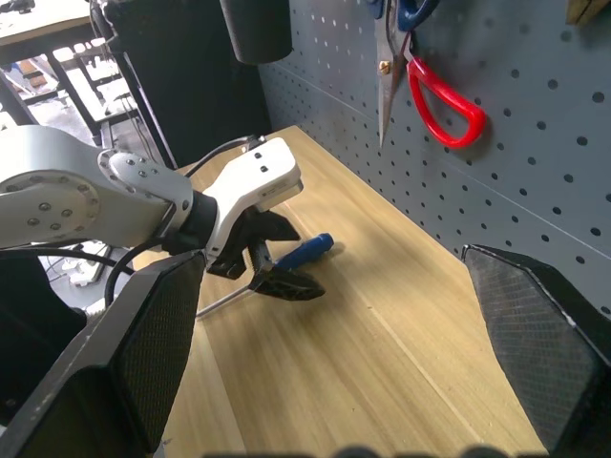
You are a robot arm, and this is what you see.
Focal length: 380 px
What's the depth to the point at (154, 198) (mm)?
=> 267
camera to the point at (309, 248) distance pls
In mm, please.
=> 380
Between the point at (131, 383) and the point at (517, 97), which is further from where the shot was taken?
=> point at (517, 97)
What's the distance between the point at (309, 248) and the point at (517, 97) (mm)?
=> 220
